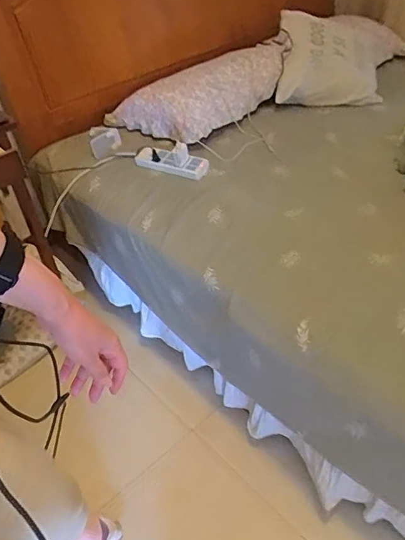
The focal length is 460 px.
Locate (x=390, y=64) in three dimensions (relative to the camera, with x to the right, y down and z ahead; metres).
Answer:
(0.749, -0.814, 1.823)

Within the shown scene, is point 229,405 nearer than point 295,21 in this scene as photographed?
Yes

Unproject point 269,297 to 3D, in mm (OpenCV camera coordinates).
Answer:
(155, 64, 1048)

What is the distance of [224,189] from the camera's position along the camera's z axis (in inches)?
51.97

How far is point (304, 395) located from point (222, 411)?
40.5 cm

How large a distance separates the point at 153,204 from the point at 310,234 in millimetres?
473

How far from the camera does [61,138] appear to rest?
1.56 meters

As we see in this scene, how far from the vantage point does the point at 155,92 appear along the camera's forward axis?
1.57 metres

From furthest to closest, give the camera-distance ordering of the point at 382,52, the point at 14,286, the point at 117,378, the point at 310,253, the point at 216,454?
the point at 382,52, the point at 216,454, the point at 310,253, the point at 117,378, the point at 14,286

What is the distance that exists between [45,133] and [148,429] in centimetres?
102.0

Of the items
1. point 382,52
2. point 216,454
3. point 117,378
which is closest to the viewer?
point 117,378

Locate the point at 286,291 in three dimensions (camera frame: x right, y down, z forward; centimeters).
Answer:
(19.5, 5.0, 105.3)

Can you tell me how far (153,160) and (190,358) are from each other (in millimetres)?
618

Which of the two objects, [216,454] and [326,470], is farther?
[216,454]

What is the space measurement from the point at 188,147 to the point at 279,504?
40.79 inches

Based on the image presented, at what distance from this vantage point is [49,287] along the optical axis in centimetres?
47.2

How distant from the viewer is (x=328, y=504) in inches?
38.22

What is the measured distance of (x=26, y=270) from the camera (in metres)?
0.45

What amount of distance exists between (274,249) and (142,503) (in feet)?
2.49

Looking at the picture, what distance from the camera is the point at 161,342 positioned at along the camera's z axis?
144.0cm

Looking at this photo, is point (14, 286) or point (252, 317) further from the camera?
point (252, 317)

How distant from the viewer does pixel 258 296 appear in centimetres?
105.6

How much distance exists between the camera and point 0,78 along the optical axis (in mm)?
1426
